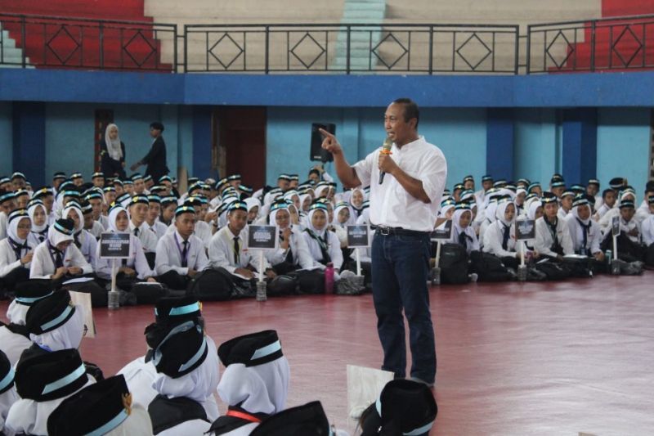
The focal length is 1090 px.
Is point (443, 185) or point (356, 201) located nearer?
point (443, 185)

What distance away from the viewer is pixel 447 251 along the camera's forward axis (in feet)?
45.3

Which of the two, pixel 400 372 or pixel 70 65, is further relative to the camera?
pixel 70 65

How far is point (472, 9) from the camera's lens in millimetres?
23922

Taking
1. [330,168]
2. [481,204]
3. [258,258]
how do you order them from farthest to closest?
[330,168] > [481,204] > [258,258]

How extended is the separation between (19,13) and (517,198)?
1151 cm

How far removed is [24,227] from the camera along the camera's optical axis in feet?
38.3

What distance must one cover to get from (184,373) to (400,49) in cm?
1887

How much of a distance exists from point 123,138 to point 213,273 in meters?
11.8

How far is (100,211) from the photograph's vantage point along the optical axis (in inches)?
533

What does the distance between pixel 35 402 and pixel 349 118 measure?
61.7 ft

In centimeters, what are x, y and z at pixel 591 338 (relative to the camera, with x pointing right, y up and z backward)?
(230, -104, -947)

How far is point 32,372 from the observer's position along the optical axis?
432 cm

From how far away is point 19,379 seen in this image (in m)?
4.33

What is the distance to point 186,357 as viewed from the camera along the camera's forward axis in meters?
4.89

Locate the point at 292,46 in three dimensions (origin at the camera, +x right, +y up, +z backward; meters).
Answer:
(-0.75, 3.70, -23.50)

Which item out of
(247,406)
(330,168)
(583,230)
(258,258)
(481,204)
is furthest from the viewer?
(330,168)

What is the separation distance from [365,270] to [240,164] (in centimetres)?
1198

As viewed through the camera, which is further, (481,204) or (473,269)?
(481,204)

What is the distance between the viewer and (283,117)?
2320cm

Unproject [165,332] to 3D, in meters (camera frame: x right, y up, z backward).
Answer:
(-0.74, -0.52, -4.97)

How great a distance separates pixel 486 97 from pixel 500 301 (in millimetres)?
10241

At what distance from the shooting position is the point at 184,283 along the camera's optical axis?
1210 cm
